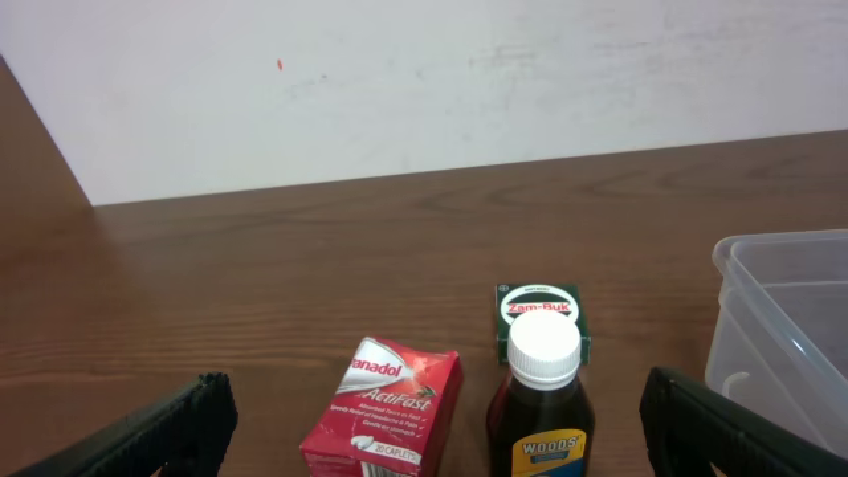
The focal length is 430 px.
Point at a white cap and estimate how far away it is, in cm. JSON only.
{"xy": [543, 350], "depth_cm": 17.5}
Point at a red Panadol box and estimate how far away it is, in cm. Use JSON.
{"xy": [378, 436], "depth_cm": 23.4}
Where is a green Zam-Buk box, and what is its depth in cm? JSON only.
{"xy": [520, 298], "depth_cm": 32.8}
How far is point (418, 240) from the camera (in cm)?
46.8
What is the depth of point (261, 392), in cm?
31.6
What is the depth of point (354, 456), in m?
0.230
